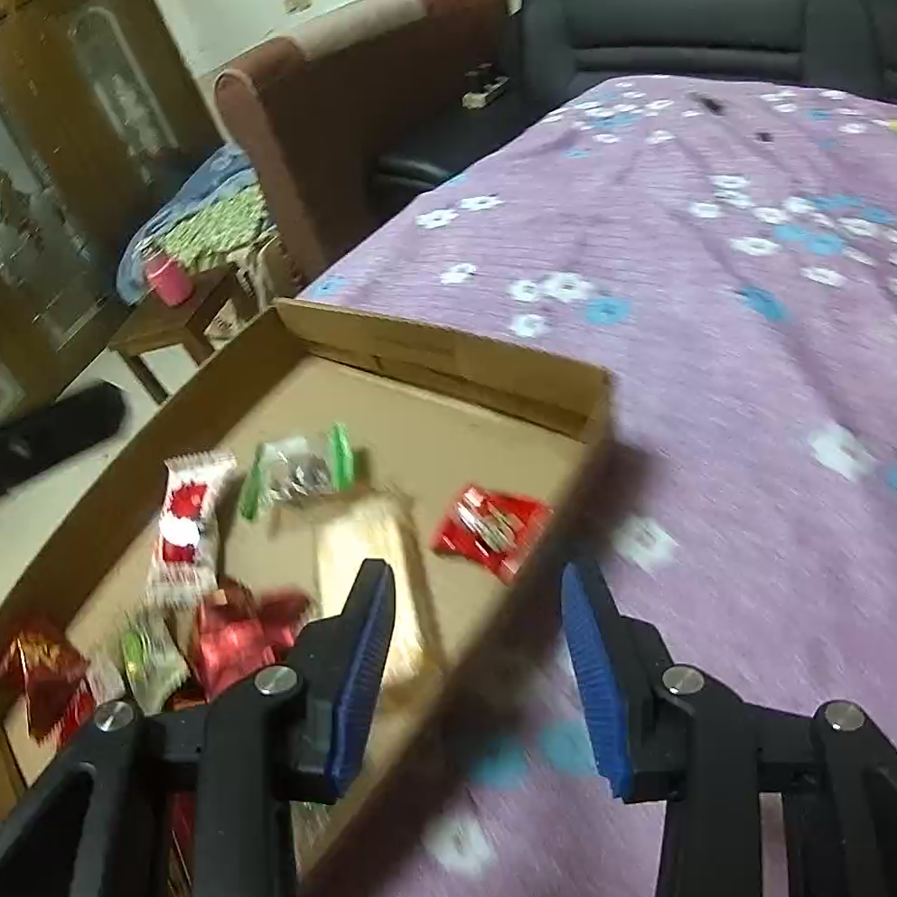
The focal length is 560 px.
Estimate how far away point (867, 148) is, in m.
0.317
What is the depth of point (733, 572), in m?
0.165
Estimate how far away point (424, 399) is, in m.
0.256
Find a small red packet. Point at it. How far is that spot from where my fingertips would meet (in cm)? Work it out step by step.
Where the fingertips would meet: at (480, 583), depth ≈ 12.9 cm
Small red packet: at (490, 518), depth ≈ 19.3 cm
Forward = object depth − fingertip depth = 19.3 − 12.9 = 6.4 cm
Right of the fingertips ≈ 0.4 cm
Down from the fingertips ≈ -0.5 cm
Distance = √(forward² + right² + down²) = √(6.4² + 0.4² + (-0.5)²) = 6.4 cm
